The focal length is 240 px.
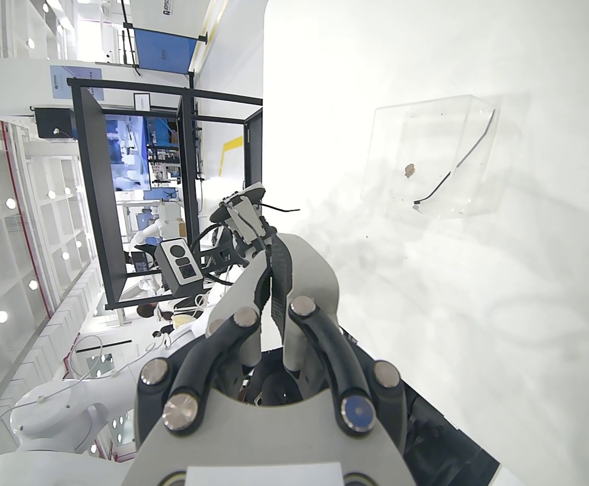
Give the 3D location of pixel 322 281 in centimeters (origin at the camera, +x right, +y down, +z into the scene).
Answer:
(1.0, 1.6, 9.5)

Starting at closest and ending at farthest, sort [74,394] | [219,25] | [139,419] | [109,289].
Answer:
[139,419] < [74,394] < [109,289] < [219,25]

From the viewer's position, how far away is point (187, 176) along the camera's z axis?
93.6 centimetres

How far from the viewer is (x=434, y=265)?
9.86 inches

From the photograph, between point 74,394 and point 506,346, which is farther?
point 74,394

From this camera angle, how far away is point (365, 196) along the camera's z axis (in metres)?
0.323

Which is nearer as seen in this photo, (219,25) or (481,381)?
(481,381)

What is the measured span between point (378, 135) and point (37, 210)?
509.2 cm

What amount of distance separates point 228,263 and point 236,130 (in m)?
2.757

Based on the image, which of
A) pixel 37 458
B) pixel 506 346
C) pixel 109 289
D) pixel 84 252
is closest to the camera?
pixel 506 346

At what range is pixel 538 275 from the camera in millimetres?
177

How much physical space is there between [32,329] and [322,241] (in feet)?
17.122

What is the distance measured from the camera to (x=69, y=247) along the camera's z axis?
4.266 metres

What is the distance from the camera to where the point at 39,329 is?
3391 millimetres

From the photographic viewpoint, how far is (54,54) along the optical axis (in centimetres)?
323.9

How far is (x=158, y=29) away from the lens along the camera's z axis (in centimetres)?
266.8

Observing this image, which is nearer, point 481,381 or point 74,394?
point 481,381

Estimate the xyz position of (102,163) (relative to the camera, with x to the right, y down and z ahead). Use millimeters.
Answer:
(-723, -295, 830)

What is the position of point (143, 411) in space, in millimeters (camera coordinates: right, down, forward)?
(-40, 45, 60)

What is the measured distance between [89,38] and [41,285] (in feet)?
14.127

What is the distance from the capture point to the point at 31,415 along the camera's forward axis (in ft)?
1.082

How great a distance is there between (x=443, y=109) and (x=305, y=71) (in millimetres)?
282

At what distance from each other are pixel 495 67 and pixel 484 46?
0.070 feet
